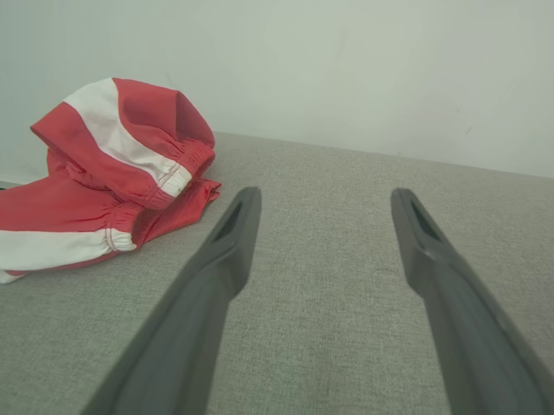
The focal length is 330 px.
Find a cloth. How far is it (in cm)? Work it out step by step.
Position in the image: (124, 191)
Endpoints: (45, 115), (111, 256)
Size in pixels = sqrt((111 - 45)**2 + (256 - 115)**2) = 156 px
True size ~ 10.9 cm
Distance = focal length * true size / size in pixels = 330 * 10.9 / 156 = 23.1 cm
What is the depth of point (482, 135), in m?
0.627
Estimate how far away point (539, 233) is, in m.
0.322
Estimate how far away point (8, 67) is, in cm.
62.9
